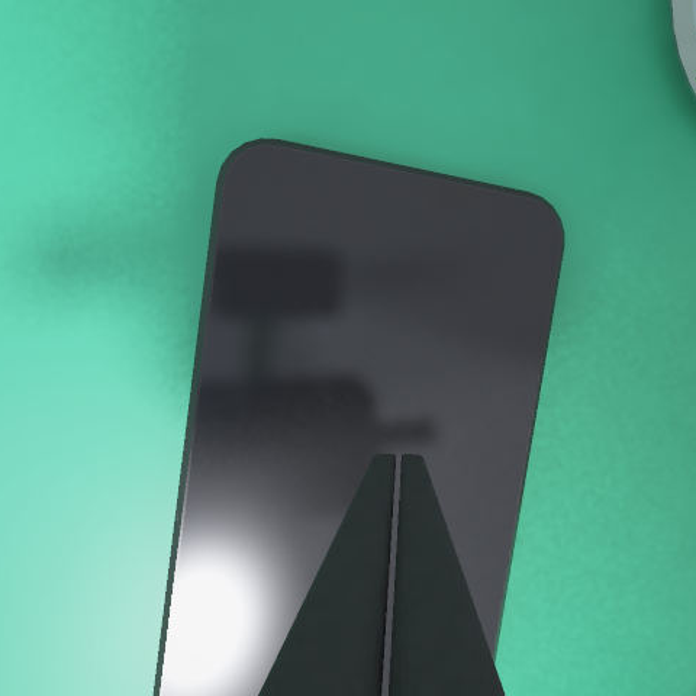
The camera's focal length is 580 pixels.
How far away is the phone from the hand's fingertips? 29 millimeters
Across and up/down, how far is the surface at (500, 654) from where the TCP is pointing? Right 24 millimeters and down 73 millimeters
To get the tool pointing straight at the surface at (316, 512), which way do I go and by how much? Left 18 millimeters and down 25 millimeters
How much does the wrist need to advance for the fingertips to be even with the surface at (500, 654)? 15 millimeters
